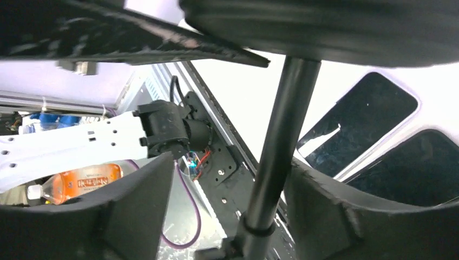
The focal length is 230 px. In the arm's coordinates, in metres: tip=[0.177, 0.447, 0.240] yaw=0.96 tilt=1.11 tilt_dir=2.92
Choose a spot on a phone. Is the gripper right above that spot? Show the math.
Phone: at (376, 105)
Where the gripper would land: (323, 153)
Error right in the image ≈ 0.066 m
Error up in the image ≈ 0.059 m
Image right, in the arm's axes = (cos(yaw), sin(yaw)) = (cos(0.96), sin(0.96)) = (0.574, 0.819)
Image up, in the arm's axes = (-sin(yaw), cos(yaw)) = (-0.819, 0.574)
Move = error right × image right + error up × image up = 0.066 × (0.574, 0.819) + 0.059 × (-0.819, 0.574) = (-0.010, 0.088) m
New position = tip + move = (0.177, 0.447) + (-0.010, 0.088) = (0.167, 0.535) m
Length of the move = √((-0.010)² + 0.088²) = 0.089 m
Lined up (within 0.02 m)? 0.089 ≥ 0.02, so no
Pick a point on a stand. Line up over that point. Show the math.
Stand: at (244, 246)
Where the gripper would land: (323, 153)
Error right in the image ≈ 0.014 m (as if seen from straight overhead; perspective puts the point's pixel left of the landing spot)
Error up in the image ≈ -0.053 m
Image right, in the arm's axes = (cos(yaw), sin(yaw)) = (cos(0.96), sin(0.96)) = (0.574, 0.819)
Image up, in the arm's axes = (-sin(yaw), cos(yaw)) = (-0.819, 0.574)
Move = error right × image right + error up × image up = 0.014 × (0.574, 0.819) + (-0.053) × (-0.819, 0.574) = (0.051, -0.019) m
New position = tip + move = (0.177, 0.447) + (0.051, -0.019) = (0.228, 0.428) m
Length of the move = √(0.051² + (-0.019)²) = 0.054 m
Lined up to begin with (within 0.02 m)? 0.054 ≥ 0.02, so no
